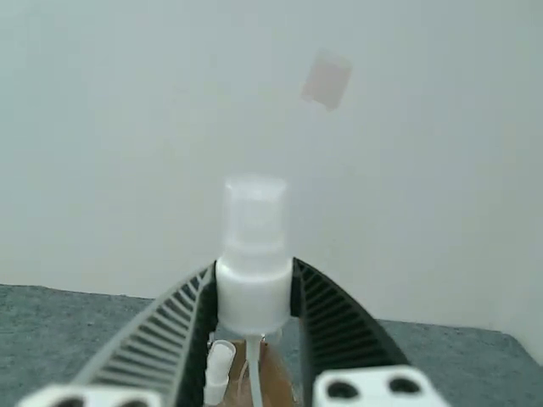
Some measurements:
**Question:** Which is nearest the camera out of pixel [378, 345] and pixel [396, 103]?
**Answer:** Pixel [378, 345] is nearer the lens.

**Question:** From the camera's viewpoint, is pixel [153, 48] closer in than pixel [210, 199]?
**Answer:** Yes

**Question:** Looking at this photo, what's the depth of pixel [453, 232]? In inches, please.
**Answer:** Depth: 24.1 in.

**Question:** Report the depth value at pixel [411, 258]. In inches, please.
**Answer:** The camera is 24.5 in from pixel [411, 258].

